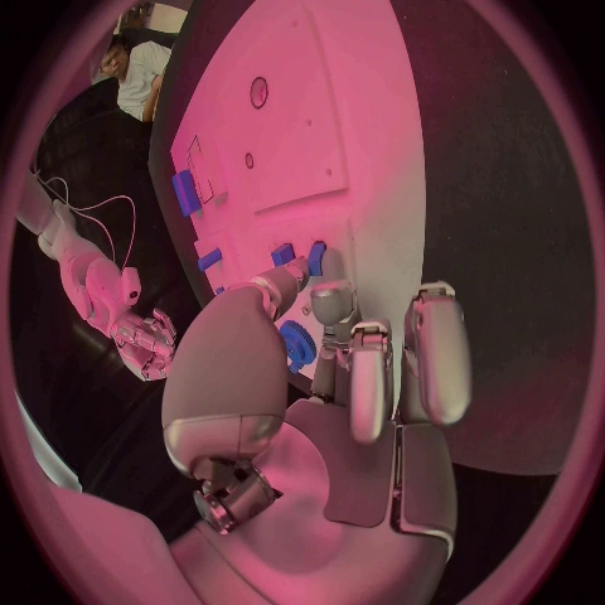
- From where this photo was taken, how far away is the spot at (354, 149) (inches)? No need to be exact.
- Depth: 4 inches.
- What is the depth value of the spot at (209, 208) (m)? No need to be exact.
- I'd estimate 0.22 meters.
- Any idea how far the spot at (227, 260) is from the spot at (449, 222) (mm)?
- Best guess: 266 millimeters.
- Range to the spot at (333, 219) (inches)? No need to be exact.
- About 5 inches from the camera.
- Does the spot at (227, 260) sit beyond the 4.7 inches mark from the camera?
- yes
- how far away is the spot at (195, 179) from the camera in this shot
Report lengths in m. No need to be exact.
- The depth is 0.20 meters.
